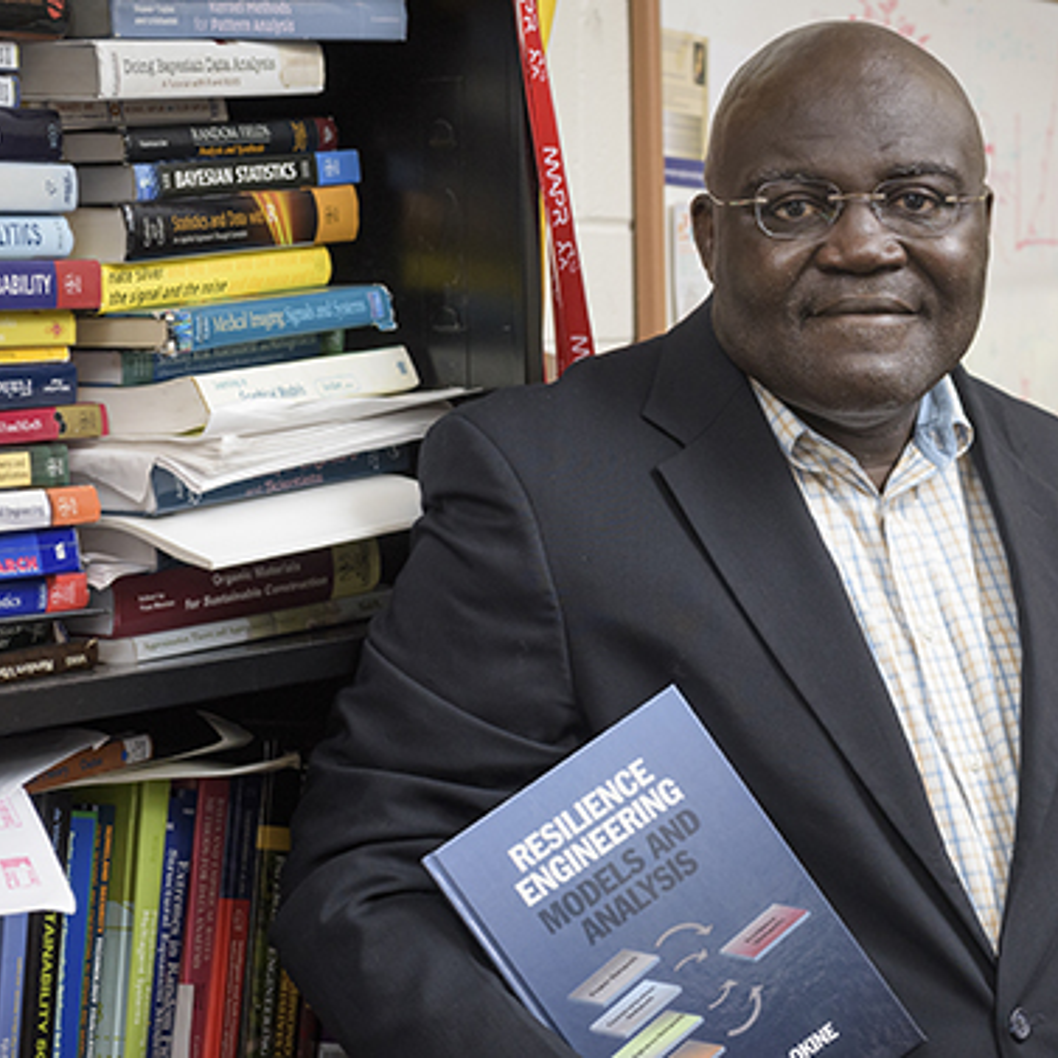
Input: How much length does the white book @ <256, 394> have? Round it. Don't use digits.
Output: twenty centimetres
Input: How much distance lies between the white book @ <256, 394> and the suit lapel @ <787, 576>, point to point? Round it. Don't use digits.
Output: thirty-six centimetres
Input: Distance of the white book @ <256, 394> from the lens? Round it. Don't use digits.
Output: one hundred fifty-nine centimetres
